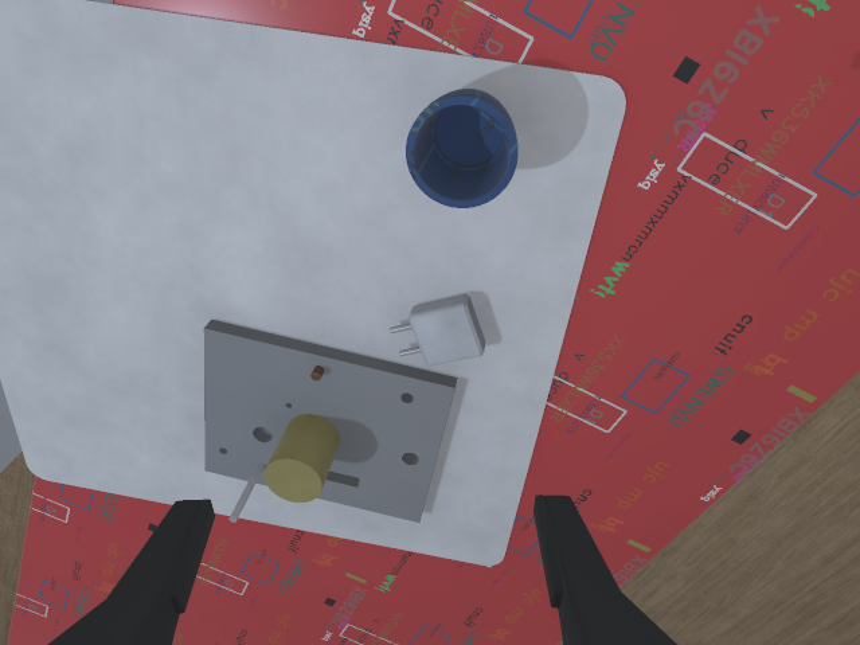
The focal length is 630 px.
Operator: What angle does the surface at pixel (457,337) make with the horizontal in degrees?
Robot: 0 degrees
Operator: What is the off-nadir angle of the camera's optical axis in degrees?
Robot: 32 degrees
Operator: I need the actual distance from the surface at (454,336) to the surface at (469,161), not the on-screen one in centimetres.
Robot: 11 centimeters
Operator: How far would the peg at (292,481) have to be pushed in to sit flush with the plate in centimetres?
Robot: 5 centimeters
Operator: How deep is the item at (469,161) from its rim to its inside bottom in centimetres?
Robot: 5 centimeters
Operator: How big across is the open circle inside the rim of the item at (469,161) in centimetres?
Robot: 5 centimeters
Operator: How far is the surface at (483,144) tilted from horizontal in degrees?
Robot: 0 degrees
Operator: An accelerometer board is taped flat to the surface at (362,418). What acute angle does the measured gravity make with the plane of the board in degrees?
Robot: 90 degrees
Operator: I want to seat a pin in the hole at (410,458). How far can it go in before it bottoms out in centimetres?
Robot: 1 centimeter
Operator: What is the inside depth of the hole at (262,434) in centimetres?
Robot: 1 centimeter
